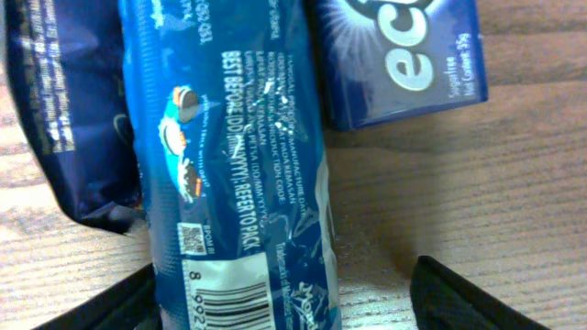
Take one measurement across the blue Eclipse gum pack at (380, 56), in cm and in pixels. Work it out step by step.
Physical size: about 3.7 cm
Opposite edges: (323, 66), (480, 40)
Size in the image = sqrt((480 - 323)^2 + (66 - 40)^2) = 159 px
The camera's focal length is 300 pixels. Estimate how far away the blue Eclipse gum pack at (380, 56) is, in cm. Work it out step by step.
Distance = focal length * physical size / size in the image = 300 * 3.7 / 159 = 7.0 cm
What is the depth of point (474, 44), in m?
0.07
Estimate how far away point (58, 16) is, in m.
0.07
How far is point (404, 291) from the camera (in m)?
0.10
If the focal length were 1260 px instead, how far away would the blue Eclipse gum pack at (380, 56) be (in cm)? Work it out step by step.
Distance = focal length * physical size / size in the image = 1260 * 3.7 / 159 = 29.3 cm
